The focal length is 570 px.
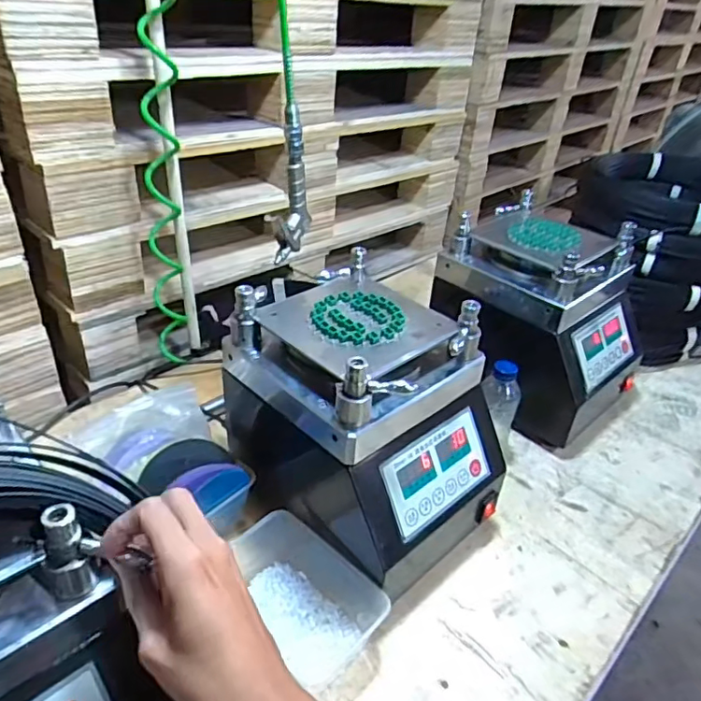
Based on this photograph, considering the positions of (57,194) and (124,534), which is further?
(57,194)

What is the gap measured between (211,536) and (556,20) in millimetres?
1730

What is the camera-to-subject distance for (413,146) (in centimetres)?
139.6

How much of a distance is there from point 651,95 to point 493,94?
3.734 ft

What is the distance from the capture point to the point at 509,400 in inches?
30.80

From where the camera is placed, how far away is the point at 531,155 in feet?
5.953

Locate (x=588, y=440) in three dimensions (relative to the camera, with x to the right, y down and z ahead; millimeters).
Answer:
(375, 142, 893)

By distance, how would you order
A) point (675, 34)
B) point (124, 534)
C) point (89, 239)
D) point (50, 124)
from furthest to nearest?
point (675, 34)
point (89, 239)
point (50, 124)
point (124, 534)

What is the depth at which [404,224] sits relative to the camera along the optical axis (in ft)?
4.698

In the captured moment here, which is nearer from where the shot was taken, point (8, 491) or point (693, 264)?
point (8, 491)

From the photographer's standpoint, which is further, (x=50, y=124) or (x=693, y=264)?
(x=693, y=264)

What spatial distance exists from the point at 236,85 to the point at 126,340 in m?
0.539

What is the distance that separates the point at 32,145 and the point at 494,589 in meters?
0.837

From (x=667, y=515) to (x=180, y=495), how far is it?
706 millimetres

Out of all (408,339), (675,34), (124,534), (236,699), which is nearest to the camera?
(236,699)

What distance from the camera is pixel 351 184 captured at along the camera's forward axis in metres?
1.234

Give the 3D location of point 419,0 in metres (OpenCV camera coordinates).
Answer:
(0.144, -0.732, 1.186)

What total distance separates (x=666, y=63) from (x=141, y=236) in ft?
6.867

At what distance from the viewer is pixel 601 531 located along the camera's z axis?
75.8 cm

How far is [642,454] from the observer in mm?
884

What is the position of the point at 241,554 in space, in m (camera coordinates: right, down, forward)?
(-0.128, 0.240, 0.666)

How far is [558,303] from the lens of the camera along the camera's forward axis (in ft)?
2.508

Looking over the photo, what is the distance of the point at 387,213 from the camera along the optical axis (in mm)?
1421
